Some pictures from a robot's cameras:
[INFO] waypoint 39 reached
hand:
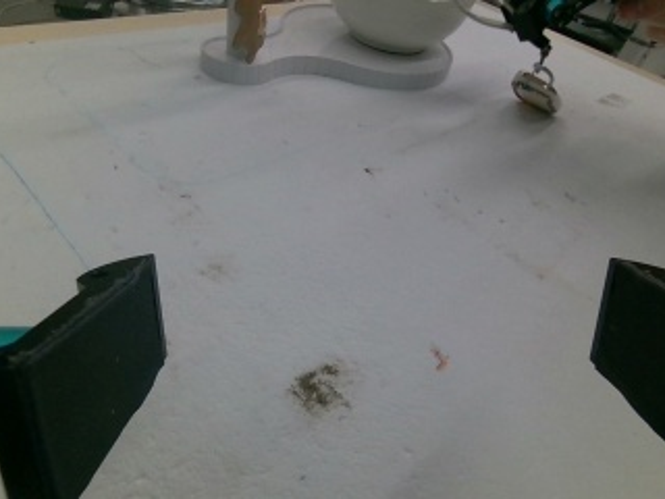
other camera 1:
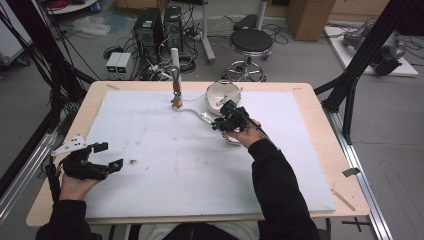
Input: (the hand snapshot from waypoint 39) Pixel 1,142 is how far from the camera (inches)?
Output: 9.7 inches
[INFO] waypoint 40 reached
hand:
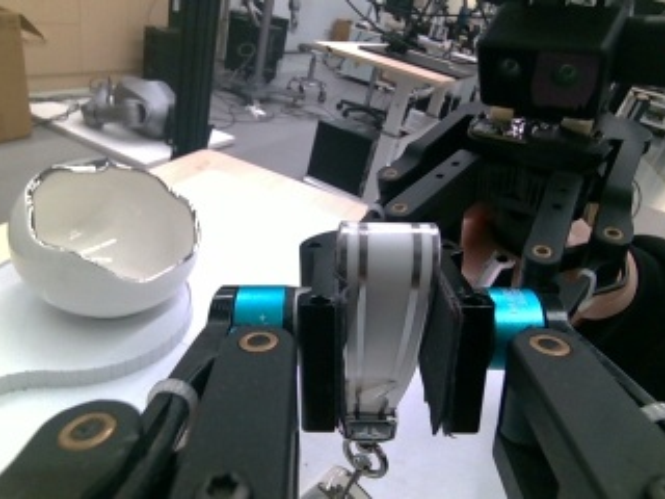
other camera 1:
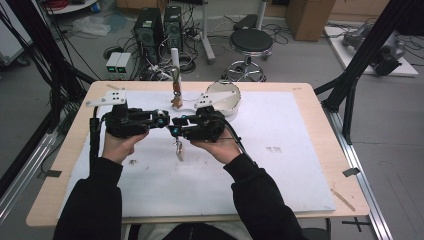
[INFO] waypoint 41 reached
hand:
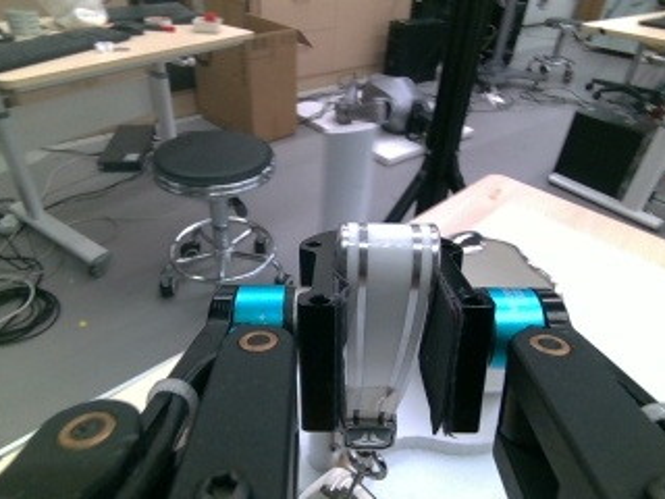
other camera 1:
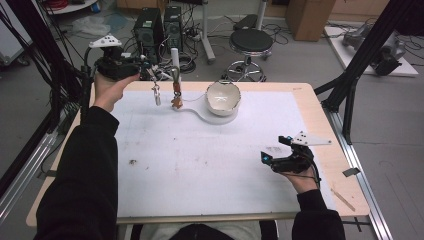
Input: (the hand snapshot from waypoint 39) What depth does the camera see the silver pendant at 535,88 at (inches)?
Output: 15.8 inches
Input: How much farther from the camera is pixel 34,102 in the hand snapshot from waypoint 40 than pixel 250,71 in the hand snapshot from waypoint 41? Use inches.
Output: 14.3 inches
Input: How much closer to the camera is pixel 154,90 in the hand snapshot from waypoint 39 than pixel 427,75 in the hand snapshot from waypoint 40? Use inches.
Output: 63.7 inches
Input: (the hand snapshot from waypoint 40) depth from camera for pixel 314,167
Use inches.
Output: 93.3 inches
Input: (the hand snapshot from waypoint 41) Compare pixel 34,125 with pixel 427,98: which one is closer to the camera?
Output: pixel 34,125
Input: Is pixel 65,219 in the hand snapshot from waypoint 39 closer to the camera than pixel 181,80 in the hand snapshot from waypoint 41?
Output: yes
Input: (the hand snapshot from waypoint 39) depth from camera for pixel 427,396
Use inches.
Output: 7.2 inches
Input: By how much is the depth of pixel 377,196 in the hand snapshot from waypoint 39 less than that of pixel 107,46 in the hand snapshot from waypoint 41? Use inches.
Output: 37.9 inches
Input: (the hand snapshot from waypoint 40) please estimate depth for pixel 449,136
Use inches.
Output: 7.6 inches
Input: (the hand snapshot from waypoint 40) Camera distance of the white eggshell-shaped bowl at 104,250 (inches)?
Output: 15.2 inches
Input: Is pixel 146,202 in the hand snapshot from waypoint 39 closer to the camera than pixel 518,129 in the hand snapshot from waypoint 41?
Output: yes
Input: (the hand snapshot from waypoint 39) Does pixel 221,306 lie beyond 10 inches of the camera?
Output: no
